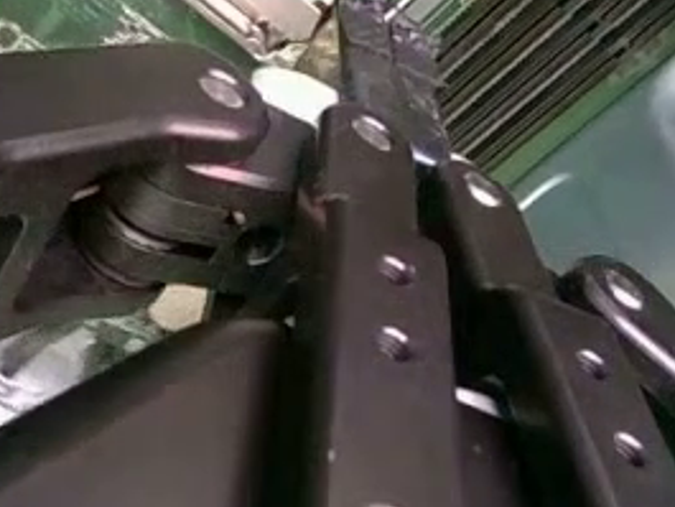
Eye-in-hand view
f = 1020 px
[request] Which is further into the scene, the surface at (8, 393) or the surface at (495, 492)?
[reply] surface at (8, 393)
[request] The surface at (411, 503) is how far from the camera? (Unit: m) Digits only.
[reply] 0.070
[request] If I'm looking through this camera, how far away is the surface at (82, 197)? (Unit: m) Digits only.
[reply] 0.107
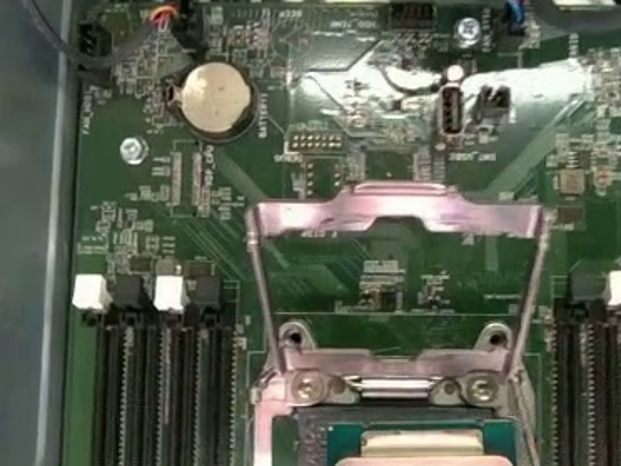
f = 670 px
[request] Which is further into the scene, the surface at (479, 358) or the single cpu cover near (396, 207)?
[reply] surface at (479, 358)
[request] The surface at (60, 9) is how far from the camera? (Unit: m) Digits only.
[reply] 0.188
[request] If I'm looking through this camera, how far away is the surface at (565, 443)? (Unit: m) Digits only.
[reply] 0.171
